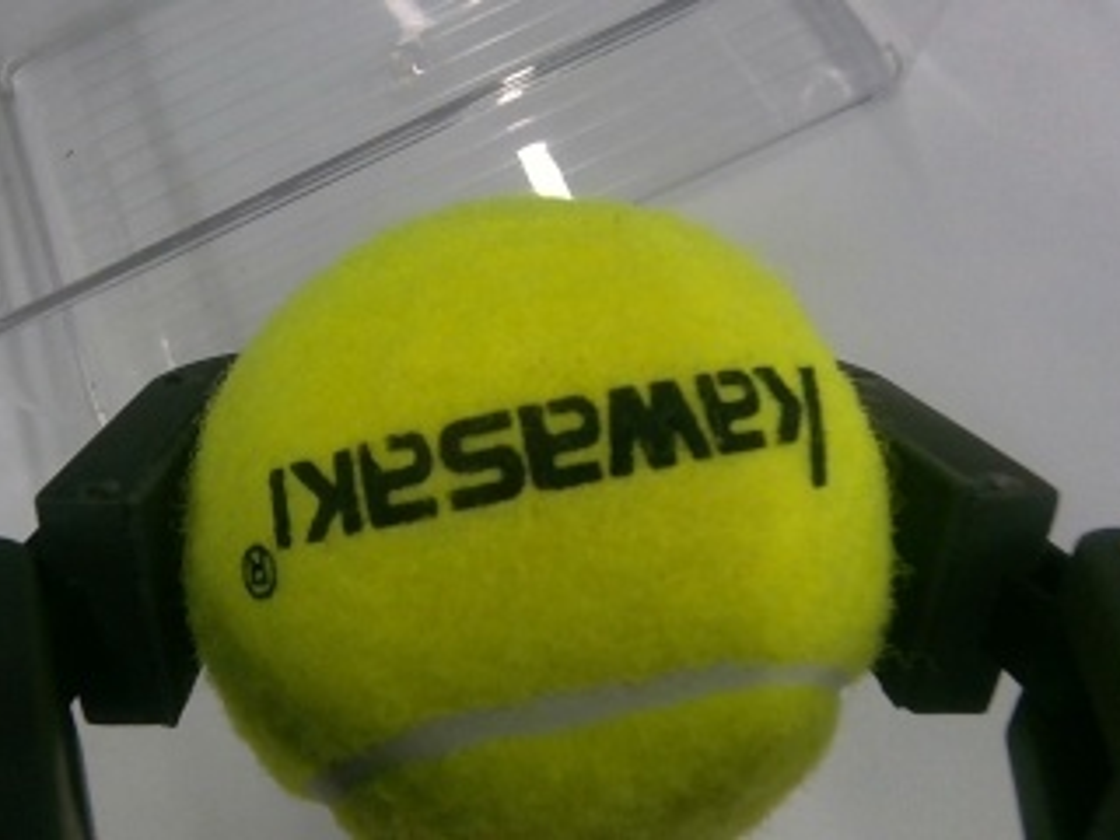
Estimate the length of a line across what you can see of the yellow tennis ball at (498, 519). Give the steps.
Actual size ~ 6.4 cm
Edge pixels: (187, 519), (887, 519)
Size in the image = 887 - 187 = 700 px
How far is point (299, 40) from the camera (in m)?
0.249
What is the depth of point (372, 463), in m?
0.062
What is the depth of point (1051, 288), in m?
0.194
